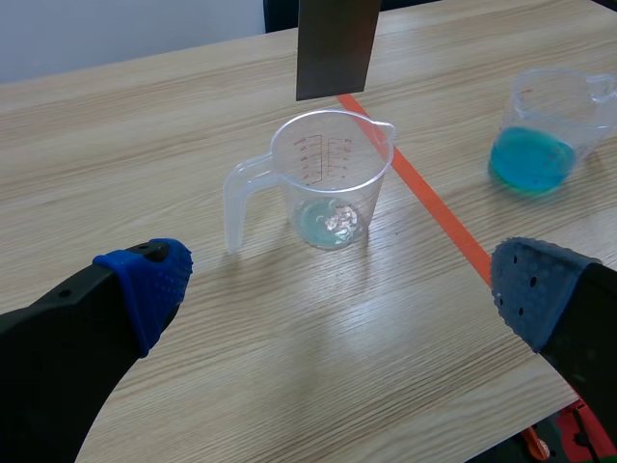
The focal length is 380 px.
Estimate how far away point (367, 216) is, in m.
0.324
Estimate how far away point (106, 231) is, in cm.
36.3
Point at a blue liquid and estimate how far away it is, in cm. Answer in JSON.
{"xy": [534, 161], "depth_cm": 35.4}
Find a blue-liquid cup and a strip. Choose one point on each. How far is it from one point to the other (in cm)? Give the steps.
Blue-liquid cup: pixel (562, 111), depth ≈ 37.5 cm
Strip: pixel (418, 185), depth ≈ 39.1 cm
Offset across the image ≈ 15.8 cm
Depth offset = 39.1 - 37.5 = 1.6 cm
Straight-line distance = sqrt(offset across the image^2 + depth offset^2) = sqrt(15.8^2 + 1.6^2) = 15.9 cm
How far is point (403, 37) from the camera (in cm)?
58.8
